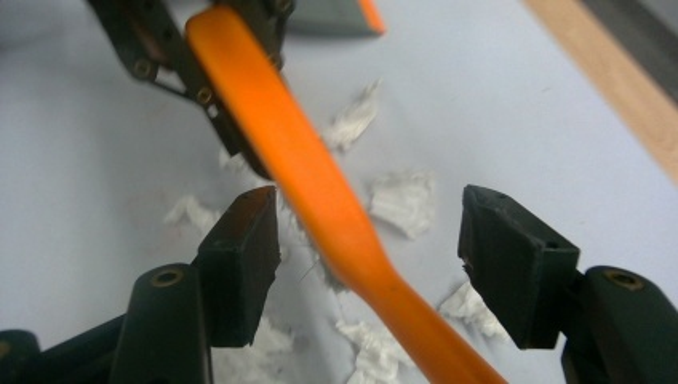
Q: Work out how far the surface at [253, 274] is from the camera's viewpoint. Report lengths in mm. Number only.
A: 76
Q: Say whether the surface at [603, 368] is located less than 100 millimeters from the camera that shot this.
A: Yep.
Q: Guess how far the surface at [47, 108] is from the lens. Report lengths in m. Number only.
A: 0.265
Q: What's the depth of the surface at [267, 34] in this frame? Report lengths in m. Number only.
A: 0.131
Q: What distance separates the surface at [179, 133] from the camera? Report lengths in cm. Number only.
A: 26.7
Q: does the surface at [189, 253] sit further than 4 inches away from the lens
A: Yep.
